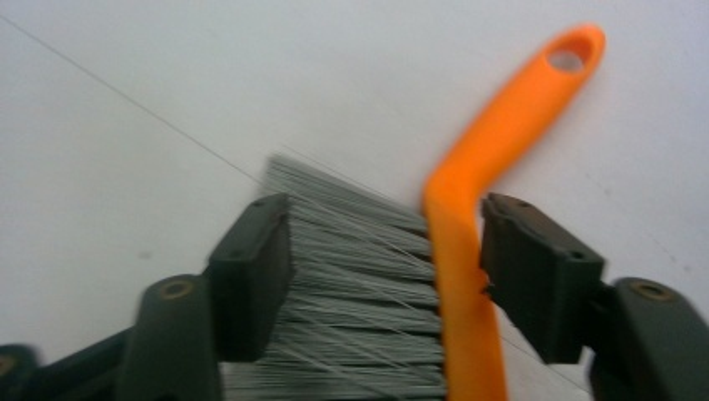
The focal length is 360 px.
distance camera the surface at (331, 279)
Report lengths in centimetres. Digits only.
11.4

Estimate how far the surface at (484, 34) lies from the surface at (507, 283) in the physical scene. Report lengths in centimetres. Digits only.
14.0

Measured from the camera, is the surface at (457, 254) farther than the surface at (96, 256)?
No

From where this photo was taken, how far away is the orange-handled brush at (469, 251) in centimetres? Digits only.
11.0

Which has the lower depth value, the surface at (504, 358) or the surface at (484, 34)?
surface at (504, 358)

